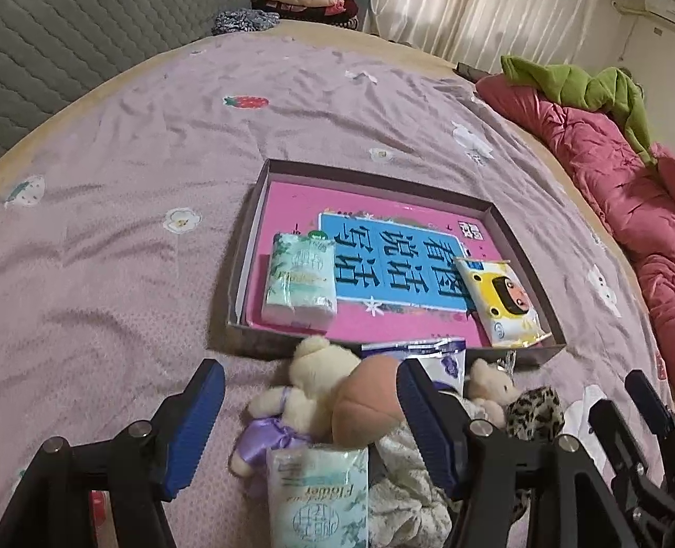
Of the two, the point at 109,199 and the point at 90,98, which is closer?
the point at 109,199

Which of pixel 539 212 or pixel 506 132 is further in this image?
pixel 506 132

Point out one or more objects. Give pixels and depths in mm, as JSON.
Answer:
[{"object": "tray", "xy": [243, 276], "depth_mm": 248}, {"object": "cream bear", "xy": [312, 386], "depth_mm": 185}, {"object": "tissue pack", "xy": [317, 504], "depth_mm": 139}]

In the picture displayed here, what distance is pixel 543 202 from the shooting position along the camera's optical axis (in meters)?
0.52

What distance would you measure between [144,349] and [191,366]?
37 millimetres

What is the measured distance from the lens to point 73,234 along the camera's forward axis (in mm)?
233

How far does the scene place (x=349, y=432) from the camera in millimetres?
152

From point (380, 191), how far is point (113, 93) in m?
0.53

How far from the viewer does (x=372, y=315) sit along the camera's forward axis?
265 millimetres

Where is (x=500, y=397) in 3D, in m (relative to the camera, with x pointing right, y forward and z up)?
(0.120, 0.201, -0.088)

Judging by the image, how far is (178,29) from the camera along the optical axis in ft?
2.30

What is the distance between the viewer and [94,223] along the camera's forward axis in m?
0.25

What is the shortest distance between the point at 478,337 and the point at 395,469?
15.7 centimetres

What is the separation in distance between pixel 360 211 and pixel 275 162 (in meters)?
0.11

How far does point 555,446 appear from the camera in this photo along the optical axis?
65mm

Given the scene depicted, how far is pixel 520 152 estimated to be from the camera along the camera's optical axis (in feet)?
2.04

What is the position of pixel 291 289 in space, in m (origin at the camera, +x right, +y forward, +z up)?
(-0.032, 0.226, -0.011)

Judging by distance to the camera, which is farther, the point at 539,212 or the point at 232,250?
the point at 539,212
